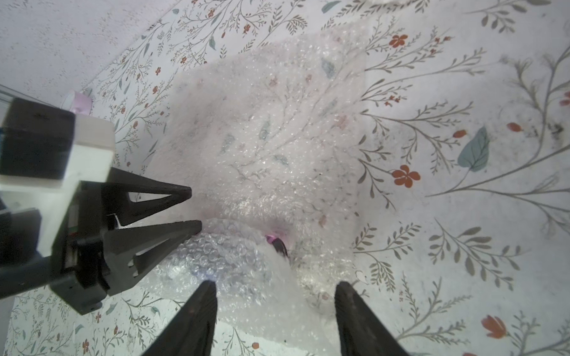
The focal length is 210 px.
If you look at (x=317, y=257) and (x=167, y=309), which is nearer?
(x=317, y=257)

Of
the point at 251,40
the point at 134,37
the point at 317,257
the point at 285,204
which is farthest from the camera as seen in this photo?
the point at 134,37

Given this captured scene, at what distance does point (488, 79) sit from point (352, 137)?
0.108 meters

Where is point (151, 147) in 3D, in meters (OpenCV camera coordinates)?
(-0.233, -0.050, 0.359)

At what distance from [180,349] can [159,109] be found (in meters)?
0.402

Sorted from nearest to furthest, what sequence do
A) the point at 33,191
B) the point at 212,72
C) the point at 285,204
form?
1. the point at 33,191
2. the point at 285,204
3. the point at 212,72

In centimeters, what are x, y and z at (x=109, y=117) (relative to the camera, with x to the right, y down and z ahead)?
(-39.6, -12.8, 45.7)

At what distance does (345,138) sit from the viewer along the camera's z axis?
0.215 meters

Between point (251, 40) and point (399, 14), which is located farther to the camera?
point (251, 40)

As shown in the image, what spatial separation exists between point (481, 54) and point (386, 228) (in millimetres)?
154

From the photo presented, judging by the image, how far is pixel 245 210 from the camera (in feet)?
0.813

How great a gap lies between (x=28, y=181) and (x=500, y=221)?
304 mm

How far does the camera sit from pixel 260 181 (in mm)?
247

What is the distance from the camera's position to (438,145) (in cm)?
18.0

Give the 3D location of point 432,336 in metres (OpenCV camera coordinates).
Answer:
(0.105, 0.105, 0.159)

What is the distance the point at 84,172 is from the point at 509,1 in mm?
339

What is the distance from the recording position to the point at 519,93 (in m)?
0.165

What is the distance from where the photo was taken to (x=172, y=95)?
1.193ft

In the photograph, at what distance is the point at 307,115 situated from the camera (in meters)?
0.239

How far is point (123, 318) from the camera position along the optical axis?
0.301m

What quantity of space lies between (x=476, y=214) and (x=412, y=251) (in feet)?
0.162

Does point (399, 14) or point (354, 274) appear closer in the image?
point (354, 274)

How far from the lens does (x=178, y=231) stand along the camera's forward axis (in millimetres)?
193
